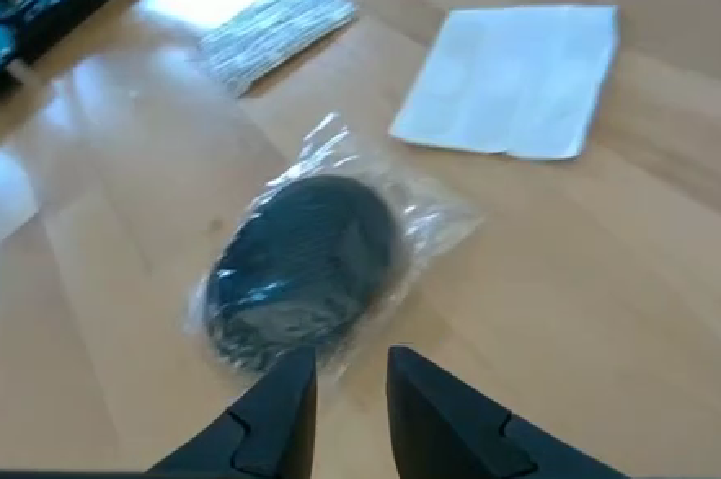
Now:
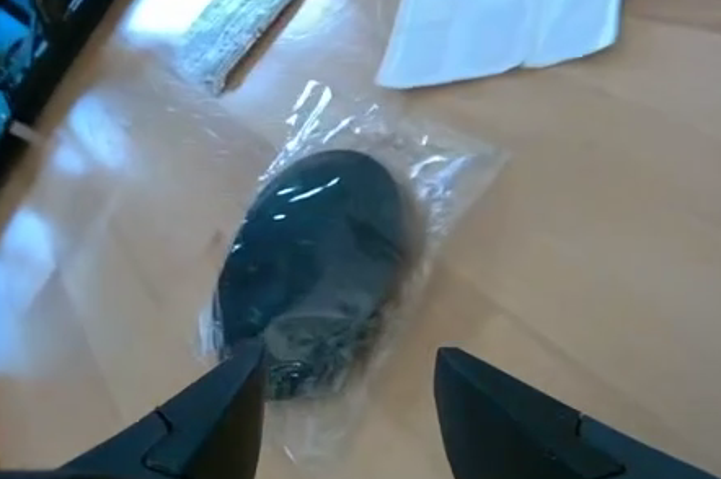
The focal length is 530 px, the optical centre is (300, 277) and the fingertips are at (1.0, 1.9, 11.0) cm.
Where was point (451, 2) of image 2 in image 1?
[461, 83]
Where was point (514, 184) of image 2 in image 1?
[484, 241]
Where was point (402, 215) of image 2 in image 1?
[391, 244]
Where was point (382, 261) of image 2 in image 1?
[369, 276]
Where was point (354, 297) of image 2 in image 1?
[342, 301]
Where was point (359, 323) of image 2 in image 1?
[343, 322]
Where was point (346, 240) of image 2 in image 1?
[342, 252]
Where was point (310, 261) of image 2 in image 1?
[309, 263]
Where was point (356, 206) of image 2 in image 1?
[354, 227]
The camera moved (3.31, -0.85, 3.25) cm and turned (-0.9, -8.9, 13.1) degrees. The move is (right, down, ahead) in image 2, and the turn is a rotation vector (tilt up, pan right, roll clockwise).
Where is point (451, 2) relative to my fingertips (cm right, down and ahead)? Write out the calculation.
Same point in image 1: (461, 83)
Lens distortion: small
With the camera's turn undone = (461, 83) rotated by (0.9, 8.9, -13.1) degrees = (503, 19)
Disparity in x = 503 − 451 = 52 px
Pixels from centre = 503 − 300 = 203 px
Depth = (focal length × move right − pixels from centre × move ahead) ÷ disparity = (530 × 3.31 − 203 × 3.25) ÷ 52 = (1754.3 − 659.75) ÷ 52 = 1094.55 ÷ 52 = 21.0 cm
Right of the camera = (x − centre x) × depth ÷ focal length = (451 − 300) × 21.0 ÷ 530 = 6.0 cm
Down from the camera = (y − centre y) × depth ÷ focal length = (2 − 277) × 21.0 ÷ 530 = -10.9 cm
From the fingertips = (right, down, depth) − fingertips = (6.0, -10.9, 21.0) − (1.0, 1.9, 11.0) = (5.0, -12.8, 10.0) cm
Is that point where the fingertips would close? no
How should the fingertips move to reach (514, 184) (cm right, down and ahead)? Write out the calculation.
Same point in image 1: (484, 241)
Lens distortion: small
With the camera's turn undone = (484, 241) rotated by (0.9, 8.9, -13.1) degrees = (567, 176)
Disparity in x = 567 − 514 = 53 px
Pixels from centre = 567 − 300 = 267 px
Depth = (focal length × move right − pixels from centre × move ahead) ÷ disparity = (530 × 3.31 − 267 × 3.25) ÷ 53 = (1754.3 − 867.75) ÷ 53 = 886.55 ÷ 53 = 16.7 cm
Right of the camera = (x − centre x) × depth ÷ focal length = (514 − 300) × 16.7 ÷ 530 = 6.7 cm
Down from the camera = (y − centre y) × depth ÷ focal length = (184 − 277) × 16.7 ÷ 530 = -2.9 cm
From the fingertips = (right, down, depth) − fingertips = (6.7, -2.9, 16.7) − (1.0, 1.9, 11.0) = (5.7, -4.8, 5.7) cm
Is that point where the fingertips would close? no
